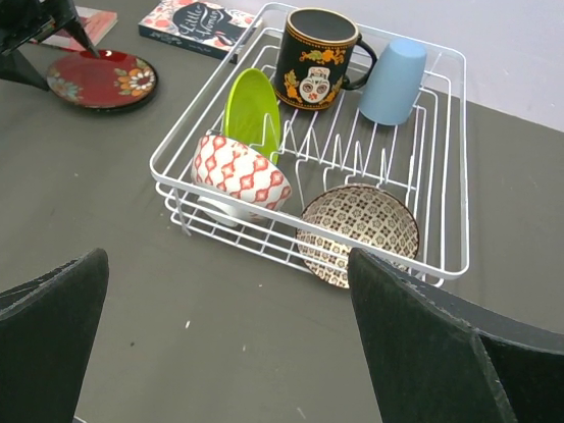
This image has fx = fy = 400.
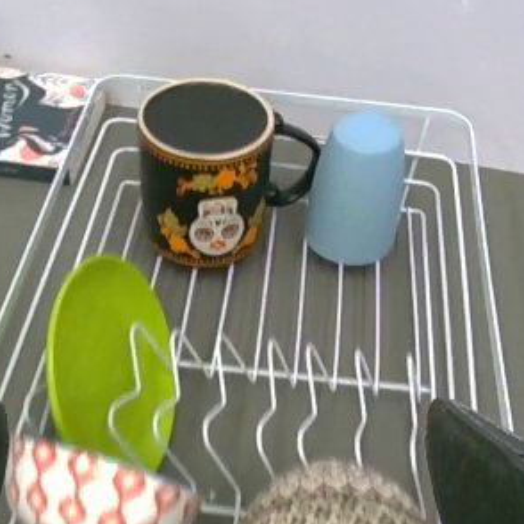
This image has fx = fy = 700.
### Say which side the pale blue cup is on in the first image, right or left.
right

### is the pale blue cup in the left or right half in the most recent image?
right

